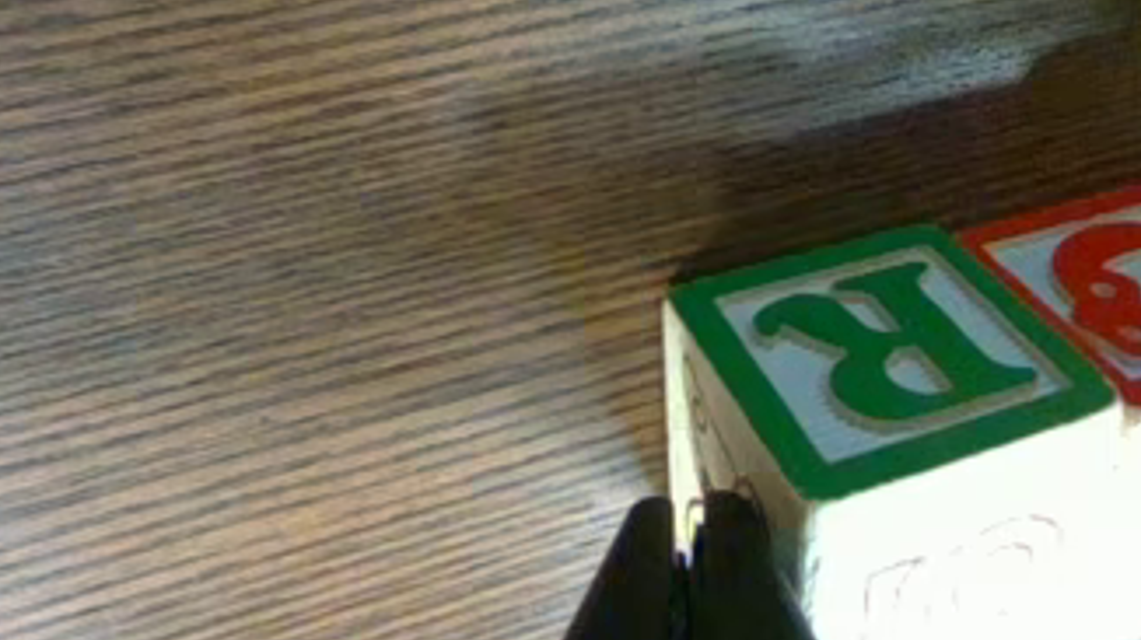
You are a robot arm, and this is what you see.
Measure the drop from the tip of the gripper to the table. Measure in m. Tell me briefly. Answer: To bring its tips level with the table, the hand must descend 0.020 metres.
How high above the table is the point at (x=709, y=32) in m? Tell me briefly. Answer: Measured up from the table, the point at (x=709, y=32) is at 0.000 metres.
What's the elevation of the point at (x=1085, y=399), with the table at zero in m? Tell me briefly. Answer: Relative to the table, the height of the point at (x=1085, y=399) is 0.028 metres.
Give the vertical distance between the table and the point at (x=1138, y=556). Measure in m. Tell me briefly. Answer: Relative to the table, the height of the point at (x=1138, y=556) is 0.030 metres.
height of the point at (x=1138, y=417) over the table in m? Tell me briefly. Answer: Relative to the table, the height of the point at (x=1138, y=417) is 0.029 metres.
